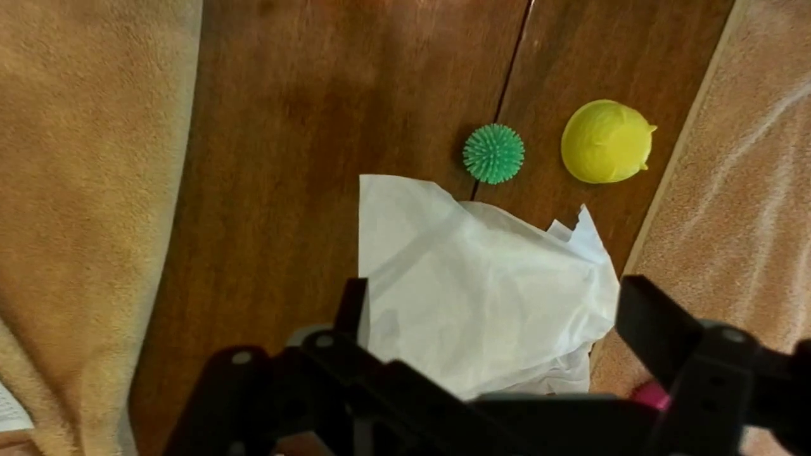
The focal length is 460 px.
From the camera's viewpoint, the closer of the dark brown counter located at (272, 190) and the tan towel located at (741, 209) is the dark brown counter.
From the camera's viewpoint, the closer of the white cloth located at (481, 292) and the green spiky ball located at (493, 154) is the green spiky ball.
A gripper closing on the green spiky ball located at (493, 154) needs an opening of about 3.9 centimetres.
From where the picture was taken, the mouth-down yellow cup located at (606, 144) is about 30.4 centimetres away.
